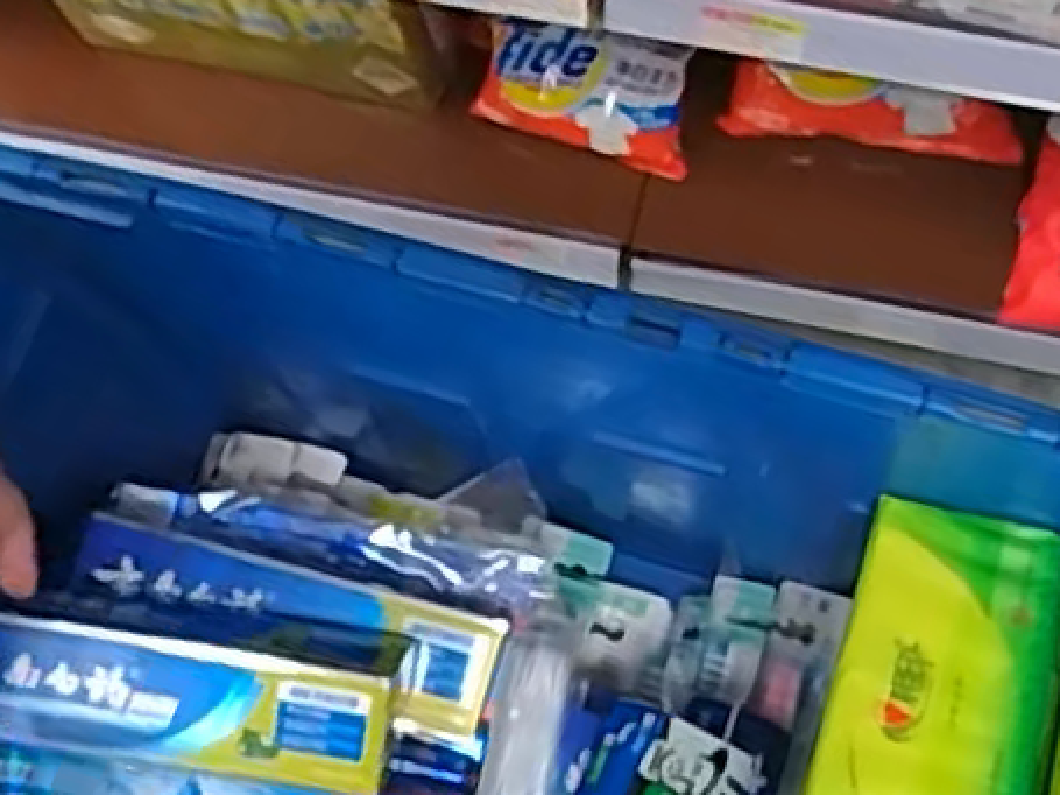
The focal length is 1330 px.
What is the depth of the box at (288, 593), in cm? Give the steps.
Endpoints: (73, 565), (492, 687)
Real size ≈ 19.1 cm
Size in pixels = √((492 − 73)² + (687 − 565)²) = 436 px
Distance = focal length × real size / size in pixels = 1330 × 19.1 / 436 = 58.3 cm
